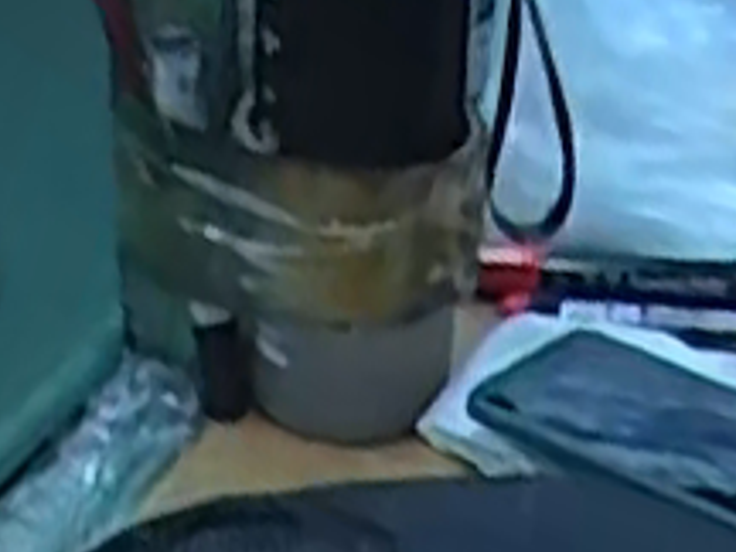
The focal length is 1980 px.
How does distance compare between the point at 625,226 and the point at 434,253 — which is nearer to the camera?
the point at 434,253

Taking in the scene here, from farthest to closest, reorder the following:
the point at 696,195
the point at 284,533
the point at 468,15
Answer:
1. the point at 696,195
2. the point at 468,15
3. the point at 284,533

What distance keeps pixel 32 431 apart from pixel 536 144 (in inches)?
8.59

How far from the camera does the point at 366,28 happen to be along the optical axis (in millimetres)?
632

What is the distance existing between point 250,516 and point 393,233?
0.158 meters

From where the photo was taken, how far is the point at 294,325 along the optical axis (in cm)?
66.5

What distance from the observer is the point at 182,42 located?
65.0cm

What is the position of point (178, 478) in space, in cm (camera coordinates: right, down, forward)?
(-6.3, 6.8, 66.1)

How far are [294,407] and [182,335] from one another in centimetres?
4.8

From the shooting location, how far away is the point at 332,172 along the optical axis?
2.096 feet

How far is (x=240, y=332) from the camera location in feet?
2.235

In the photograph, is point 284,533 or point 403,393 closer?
point 284,533

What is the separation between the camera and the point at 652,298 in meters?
0.742

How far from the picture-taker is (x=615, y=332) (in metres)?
0.729

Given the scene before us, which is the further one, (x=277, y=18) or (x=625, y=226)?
(x=625, y=226)

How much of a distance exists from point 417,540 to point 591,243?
0.294m

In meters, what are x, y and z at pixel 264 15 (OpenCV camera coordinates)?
(-0.033, -0.084, 0.639)

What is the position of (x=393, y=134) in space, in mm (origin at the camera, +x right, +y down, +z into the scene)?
(8, -46, 643)

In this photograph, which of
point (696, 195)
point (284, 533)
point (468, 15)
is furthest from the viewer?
point (696, 195)

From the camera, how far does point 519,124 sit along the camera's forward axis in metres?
0.753

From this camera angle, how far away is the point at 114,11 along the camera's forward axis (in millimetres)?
653

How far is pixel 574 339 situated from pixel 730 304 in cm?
6.7

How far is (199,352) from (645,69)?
0.210 meters
